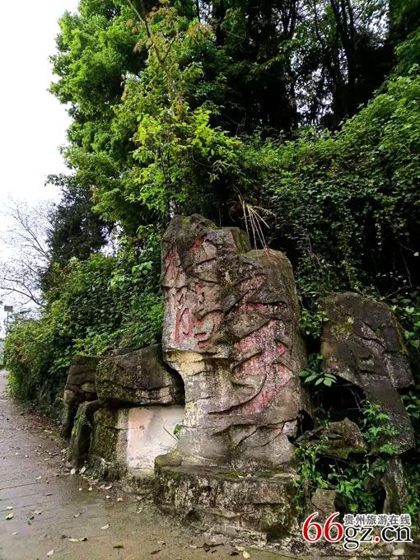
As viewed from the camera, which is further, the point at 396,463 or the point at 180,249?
the point at 180,249

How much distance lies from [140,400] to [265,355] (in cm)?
169

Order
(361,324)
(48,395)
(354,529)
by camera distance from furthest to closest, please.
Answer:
(48,395) → (361,324) → (354,529)

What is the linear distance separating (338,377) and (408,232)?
2454 mm

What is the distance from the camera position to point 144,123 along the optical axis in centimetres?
509

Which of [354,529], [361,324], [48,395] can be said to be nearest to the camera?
[354,529]

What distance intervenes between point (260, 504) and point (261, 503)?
0.01 m

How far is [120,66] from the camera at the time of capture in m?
9.55

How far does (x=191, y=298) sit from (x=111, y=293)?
4.05 metres

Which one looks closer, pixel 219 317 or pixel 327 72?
pixel 219 317

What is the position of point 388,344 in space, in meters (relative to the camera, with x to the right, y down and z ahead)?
(1.81, 0.66, 3.65)

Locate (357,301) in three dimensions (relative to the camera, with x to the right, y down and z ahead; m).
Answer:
(1.59, 0.23, 3.88)

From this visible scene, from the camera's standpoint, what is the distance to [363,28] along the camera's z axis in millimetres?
11195

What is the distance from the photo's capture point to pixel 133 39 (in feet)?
31.1

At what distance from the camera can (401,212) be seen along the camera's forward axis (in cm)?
497

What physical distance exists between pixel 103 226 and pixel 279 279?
12176 mm

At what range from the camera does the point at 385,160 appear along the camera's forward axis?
209 inches

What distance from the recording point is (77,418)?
5430 millimetres

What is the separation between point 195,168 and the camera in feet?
17.6

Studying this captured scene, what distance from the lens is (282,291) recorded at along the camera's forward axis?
12.7 feet

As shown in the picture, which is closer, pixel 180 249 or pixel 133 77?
pixel 180 249

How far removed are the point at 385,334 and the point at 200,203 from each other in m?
3.25

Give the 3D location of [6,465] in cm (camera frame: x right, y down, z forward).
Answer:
(-300, 273, 529)
